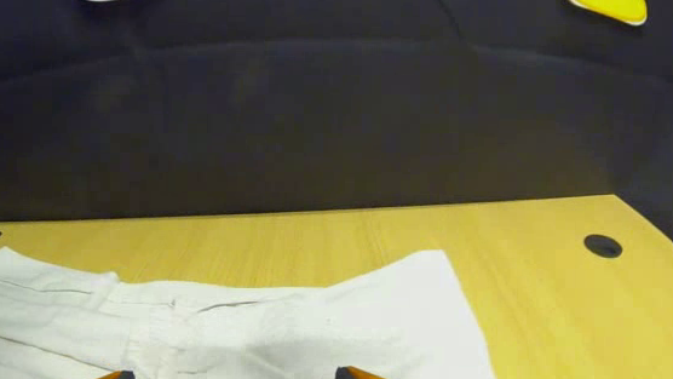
Query: What's the distance to the spot at (350, 222) from the camera position? No need to be exact.
Result: ~50 centimeters
Query: From the camera, how far is the spot at (355, 3)? No need to be exact.
Result: ~35 centimeters
Query: distance from camera to the spot at (390, 93)? No need to be exact.
Result: ~41 centimeters
Query: Camera distance of the spot at (23, 201)? No need to be exact.
Result: ~43 centimeters
Query: Tell me the distance from the camera to the spot at (195, 338). No need to be exact.
Result: ~29 centimeters
Query: Say whether the spot at (156, 200) sits closer to the lens than the spot at (266, 22) does. Write 1 for yes and 0 for no.
Result: 0
Query: How distant is the spot at (156, 200) from the spot at (266, 22)? No need to be exact.
Result: ~29 centimeters
